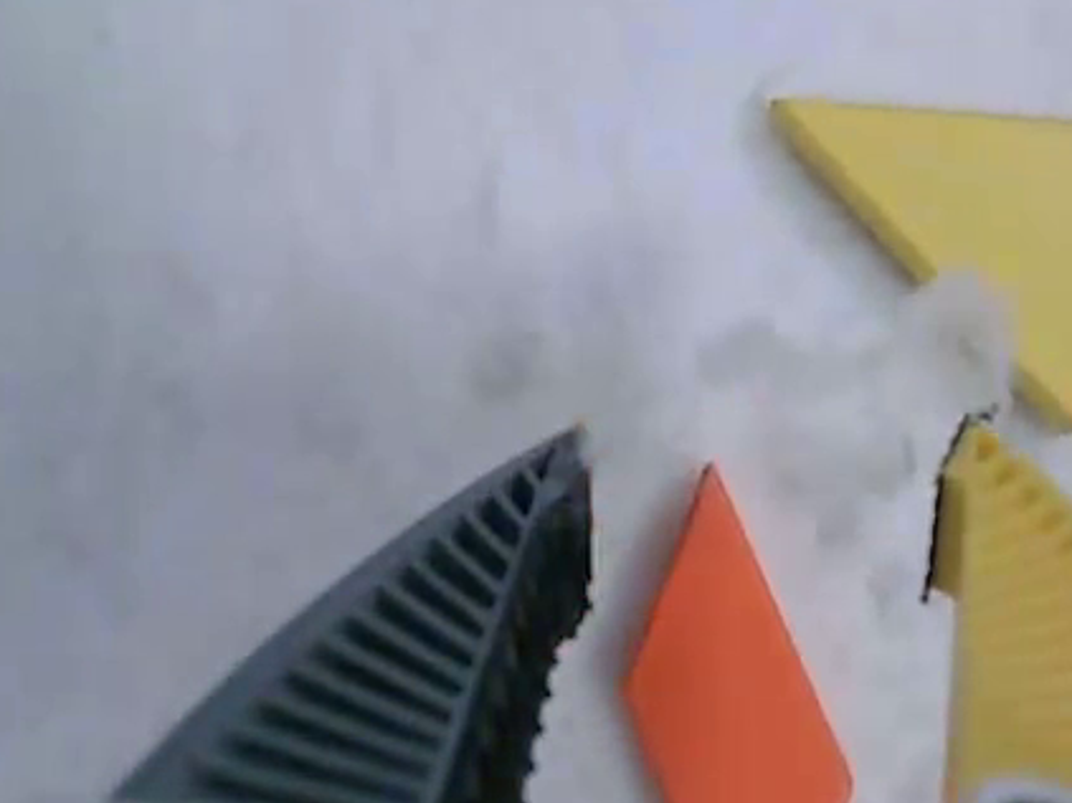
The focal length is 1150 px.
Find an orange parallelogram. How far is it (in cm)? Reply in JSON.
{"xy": [731, 710], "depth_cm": 14.7}
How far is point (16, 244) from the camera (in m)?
0.17
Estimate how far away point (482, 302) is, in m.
0.17
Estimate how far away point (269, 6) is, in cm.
17.3
